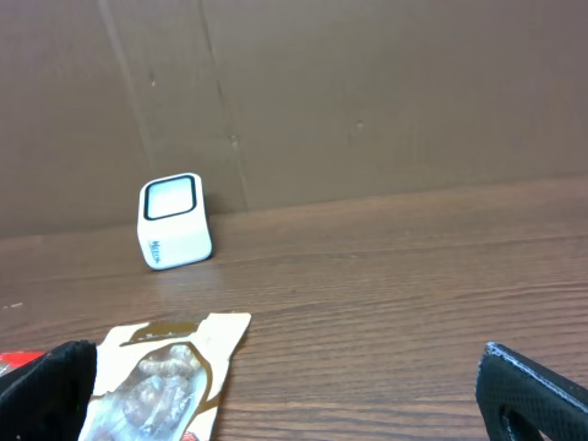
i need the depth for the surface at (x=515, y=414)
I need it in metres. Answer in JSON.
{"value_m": 0.08}
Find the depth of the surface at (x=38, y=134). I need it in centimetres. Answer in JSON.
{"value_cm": 65}
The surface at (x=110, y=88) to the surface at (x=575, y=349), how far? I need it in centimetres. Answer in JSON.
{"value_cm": 66}
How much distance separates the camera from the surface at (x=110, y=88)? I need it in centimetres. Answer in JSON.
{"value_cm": 60}
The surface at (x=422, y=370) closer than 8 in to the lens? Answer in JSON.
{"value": false}
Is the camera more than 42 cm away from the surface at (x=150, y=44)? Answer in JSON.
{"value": true}
